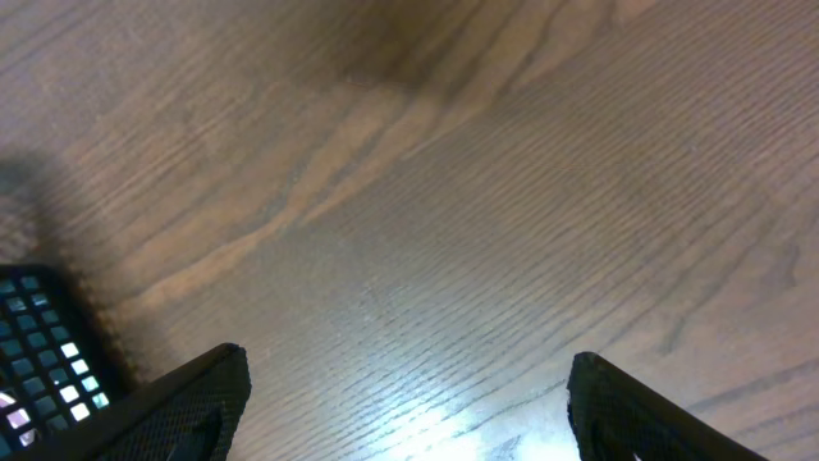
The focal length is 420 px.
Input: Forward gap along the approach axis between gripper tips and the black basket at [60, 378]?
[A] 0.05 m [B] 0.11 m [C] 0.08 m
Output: B
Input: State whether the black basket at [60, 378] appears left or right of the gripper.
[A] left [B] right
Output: A
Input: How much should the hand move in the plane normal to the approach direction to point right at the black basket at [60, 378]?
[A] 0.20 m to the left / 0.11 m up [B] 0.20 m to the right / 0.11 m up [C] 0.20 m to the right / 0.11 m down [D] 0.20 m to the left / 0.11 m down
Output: D
